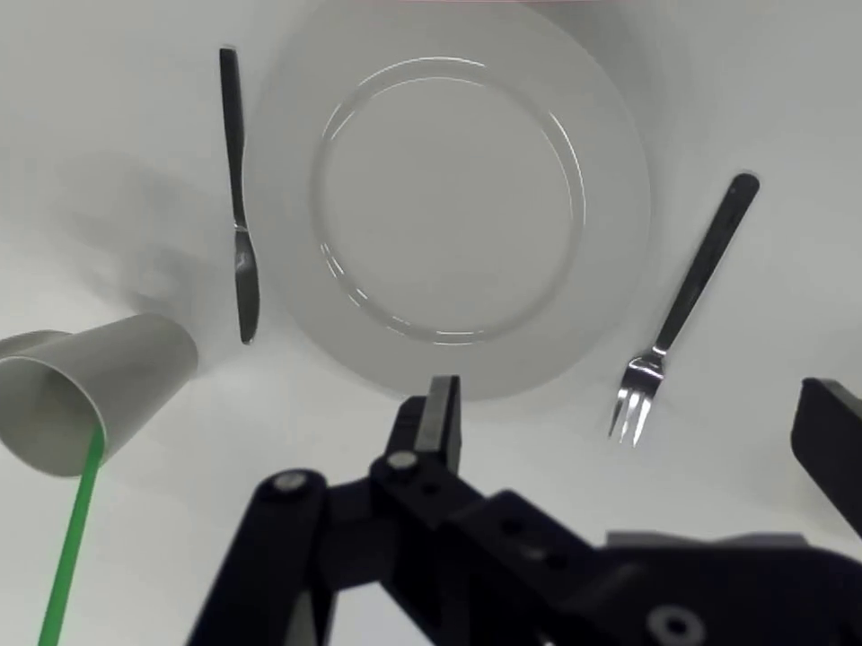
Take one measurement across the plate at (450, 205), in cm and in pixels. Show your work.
True size ≈ 25.4 cm
Edge pixels: (244, 196), (649, 203)
Size in pixels = √((649 - 244)² + (203 - 196)²) = 405 px
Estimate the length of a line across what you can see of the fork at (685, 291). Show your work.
True size ≈ 18.8 cm
Edge pixels: (619, 430), (742, 173)
Size in pixels = √((742 - 619)² + (430 - 173)²) = 285 px
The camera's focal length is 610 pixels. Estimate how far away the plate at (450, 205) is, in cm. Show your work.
Depth = focal length · true size / size in pixels = 610 · 25.4 / 405 = 38.3 cm
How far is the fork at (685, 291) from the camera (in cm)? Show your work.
Depth = focal length · true size / size in pixels = 610 · 18.8 / 285 = 40.2 cm
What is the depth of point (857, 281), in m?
0.37
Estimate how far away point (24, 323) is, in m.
0.49
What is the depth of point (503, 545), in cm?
8.6
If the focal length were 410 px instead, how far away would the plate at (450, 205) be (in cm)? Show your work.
Depth = focal length · true size / size in pixels = 410 · 25.4 / 405 = 25.7 cm
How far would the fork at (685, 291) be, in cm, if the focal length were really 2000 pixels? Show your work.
Depth = focal length · true size / size in pixels = 2000 · 18.8 / 285 = 131.9 cm
